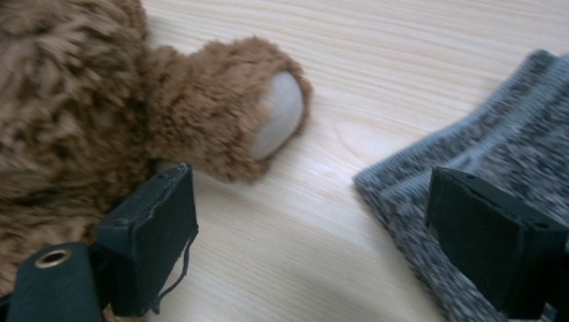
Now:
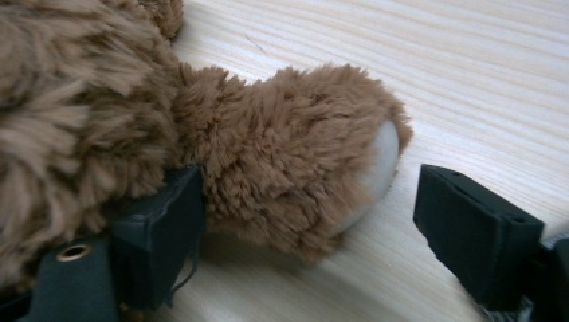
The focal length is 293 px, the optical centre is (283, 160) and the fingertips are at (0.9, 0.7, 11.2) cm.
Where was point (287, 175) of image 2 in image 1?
[214, 100]
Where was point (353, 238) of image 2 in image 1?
[277, 166]
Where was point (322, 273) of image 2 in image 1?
[255, 192]
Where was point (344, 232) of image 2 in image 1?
[267, 160]
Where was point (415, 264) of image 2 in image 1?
[322, 180]
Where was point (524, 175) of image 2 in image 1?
[399, 116]
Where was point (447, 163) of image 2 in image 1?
[346, 113]
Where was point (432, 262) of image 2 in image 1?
[336, 177]
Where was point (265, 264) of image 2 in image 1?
[212, 191]
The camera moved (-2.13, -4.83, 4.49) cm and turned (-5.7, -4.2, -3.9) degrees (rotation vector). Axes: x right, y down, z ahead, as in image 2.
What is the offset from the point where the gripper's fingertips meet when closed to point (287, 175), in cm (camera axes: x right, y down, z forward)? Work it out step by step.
Match in image 1: (214, 100)
Lens distortion: small
Without the rotation = (214, 100) rotated by (5.7, 4.2, 3.9) degrees = (240, 66)
Disparity in y = 66 - 175 = -109 px
Pixels from centre = 66 - 160 = -94 px
Depth = (focal length * move down - pixels from centre * move ahead) / disparity = (293 * (-4.83) - (-94) * 4.49) / (-109) = (-1415.19 - (-422.06)) / (-109) = -993.13 / (-109) = 9.1 cm
Right of the camera = (x - centre x) * depth / focal length = (287 - 283) * 9.1 / 293 = 0.1 cm
Down from the camera = (y - centre y) * depth / focal length = (175 - 160) * 9.1 / 293 = 0.5 cm
From the fingertips = (right, down, depth) - fingertips = (0.1, 0.5, 9.1) - (0.9, 0.7, 11.2) = (-0.8, -0.2, -2.1) cm
Between the fingers? yes
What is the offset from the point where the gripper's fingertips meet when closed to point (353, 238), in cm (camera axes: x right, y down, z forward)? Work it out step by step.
Match in image 1: (277, 166)
Lens distortion: small
Without the rotation = (277, 166) rotated by (5.7, 4.2, 3.9) degrees = (299, 137)
Disparity in y = 137 - 238 = -101 px
Pixels from centre = 137 - 160 = -23 px
Depth = (focal length * move down - pixels from centre * move ahead) / disparity = (293 * (-4.83) - (-23) * 4.49) / (-101) = (-1415.19 - (-103.27)) / (-101) = -1311.92 / (-101) = 13.0 cm
Right of the camera = (x - centre x) * depth / focal length = (353 - 283) * 13.0 / 293 = 3.1 cm
Down from the camera = (y - centre y) * depth / focal length = (238 - 160) * 13.0 / 293 = 3.5 cm
From the fingertips = (right, down, depth) - fingertips = (3.1, 3.5, 13.0) - (0.9, 0.7, 11.2) = (2.2, 2.8, 1.8) cm
Between the fingers? no
